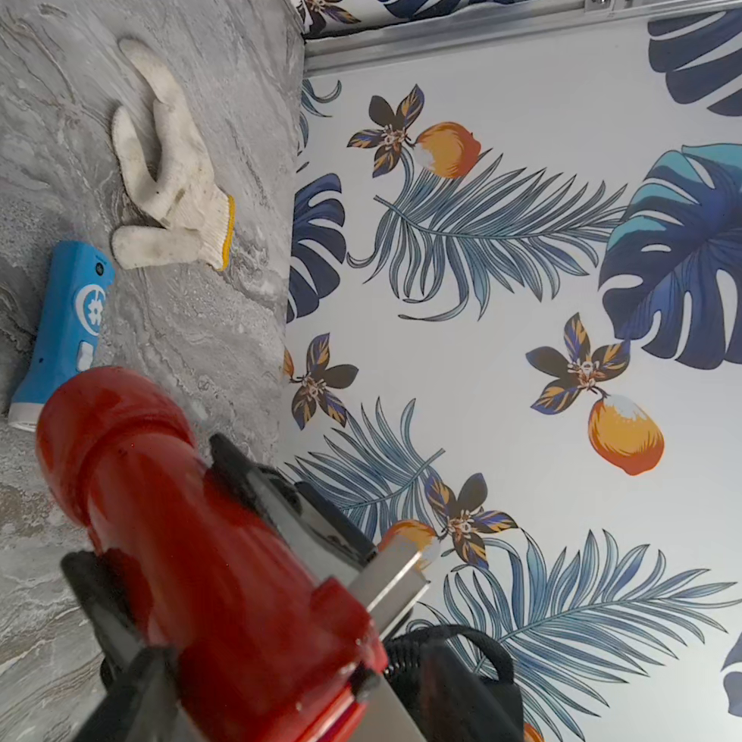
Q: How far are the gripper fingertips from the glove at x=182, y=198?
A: Looks like 395 mm.
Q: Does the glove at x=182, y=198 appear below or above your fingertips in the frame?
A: The glove at x=182, y=198 appears above the fingertips in the frame.
